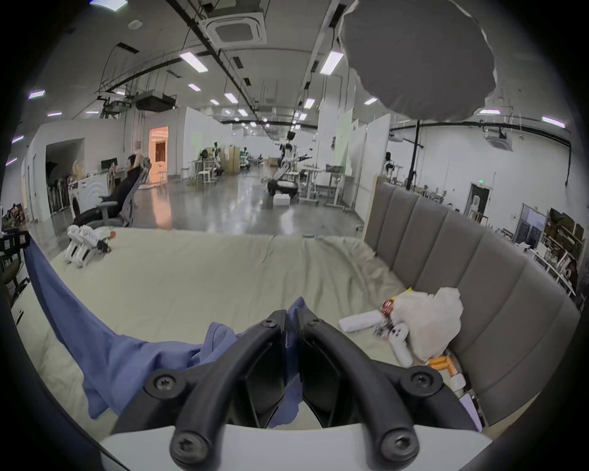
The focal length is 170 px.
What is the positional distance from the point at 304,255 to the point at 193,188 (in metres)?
4.797

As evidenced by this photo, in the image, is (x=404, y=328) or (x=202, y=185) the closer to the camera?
(x=404, y=328)

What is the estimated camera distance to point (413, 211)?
1.855 ft

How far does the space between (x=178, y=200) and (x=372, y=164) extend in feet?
12.772

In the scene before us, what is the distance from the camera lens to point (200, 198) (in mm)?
3444

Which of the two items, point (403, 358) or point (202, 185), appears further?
point (202, 185)

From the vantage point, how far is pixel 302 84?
4.853 m

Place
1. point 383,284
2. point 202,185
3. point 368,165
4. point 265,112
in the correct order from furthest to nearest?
point 265,112
point 202,185
point 368,165
point 383,284

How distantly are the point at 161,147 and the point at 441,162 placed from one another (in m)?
10.661

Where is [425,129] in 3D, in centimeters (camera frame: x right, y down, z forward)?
(547.3, -446.9, 503.9)

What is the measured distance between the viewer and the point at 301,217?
2.788 meters

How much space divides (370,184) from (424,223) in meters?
2.266

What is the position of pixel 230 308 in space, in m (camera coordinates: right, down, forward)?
(-0.188, 0.212, 0.460)

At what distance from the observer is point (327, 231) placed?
2.345 metres

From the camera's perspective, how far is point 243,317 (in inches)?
17.28

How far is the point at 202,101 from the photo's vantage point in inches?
194.29

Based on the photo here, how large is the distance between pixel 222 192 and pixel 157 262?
3.828 meters

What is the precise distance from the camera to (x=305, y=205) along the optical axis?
344.8cm

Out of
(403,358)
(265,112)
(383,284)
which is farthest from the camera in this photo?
(265,112)

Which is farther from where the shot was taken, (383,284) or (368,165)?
(368,165)

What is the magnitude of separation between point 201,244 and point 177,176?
6433 mm

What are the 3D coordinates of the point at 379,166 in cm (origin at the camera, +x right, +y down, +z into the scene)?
(119.9, -97.9, 214.8)

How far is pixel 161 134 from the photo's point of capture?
4.668 metres
